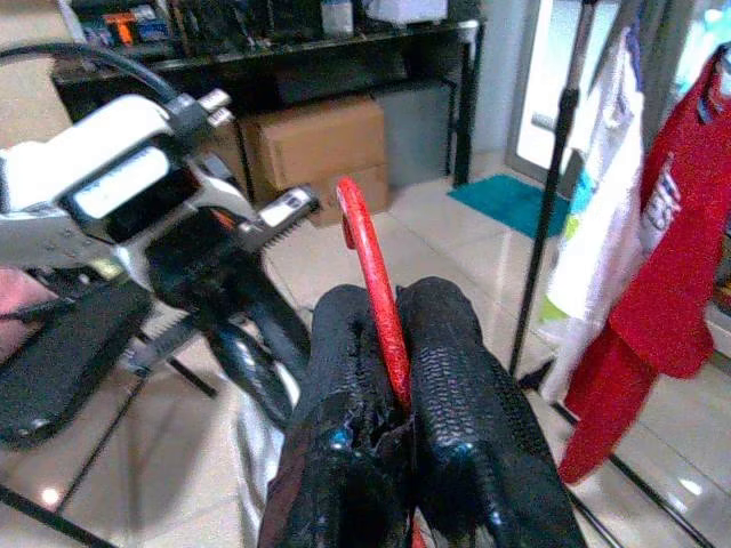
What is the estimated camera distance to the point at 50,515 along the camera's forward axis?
2.765 ft

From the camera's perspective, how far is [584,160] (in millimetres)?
750

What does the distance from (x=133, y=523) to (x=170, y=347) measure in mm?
900

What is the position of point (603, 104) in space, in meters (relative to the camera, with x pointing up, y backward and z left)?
(0.243, -0.690, -0.353)

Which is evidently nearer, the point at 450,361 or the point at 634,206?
the point at 450,361

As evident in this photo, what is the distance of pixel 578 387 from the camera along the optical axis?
757mm

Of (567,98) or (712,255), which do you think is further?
(567,98)

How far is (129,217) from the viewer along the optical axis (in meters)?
0.169

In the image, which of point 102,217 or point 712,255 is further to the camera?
point 712,255

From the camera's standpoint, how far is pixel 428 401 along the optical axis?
0.062m

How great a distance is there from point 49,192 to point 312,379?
152 mm

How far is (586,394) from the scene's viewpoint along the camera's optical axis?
0.744 metres

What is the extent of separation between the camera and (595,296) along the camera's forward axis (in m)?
0.629

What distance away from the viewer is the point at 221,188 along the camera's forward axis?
0.688 feet

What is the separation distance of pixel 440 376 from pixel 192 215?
0.163 m

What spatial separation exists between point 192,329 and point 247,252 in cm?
4.5

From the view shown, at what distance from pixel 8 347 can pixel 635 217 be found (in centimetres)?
105.1

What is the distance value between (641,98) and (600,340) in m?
0.351

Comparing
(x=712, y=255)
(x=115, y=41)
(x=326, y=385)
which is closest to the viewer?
(x=326, y=385)

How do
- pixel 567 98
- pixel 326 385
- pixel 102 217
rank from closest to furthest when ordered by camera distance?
pixel 326 385 < pixel 102 217 < pixel 567 98

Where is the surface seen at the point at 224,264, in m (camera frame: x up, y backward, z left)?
(0.001, -0.196, 0.061)

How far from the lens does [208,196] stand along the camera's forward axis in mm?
202

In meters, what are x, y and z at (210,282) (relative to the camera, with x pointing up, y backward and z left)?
(-0.007, -0.194, 0.066)
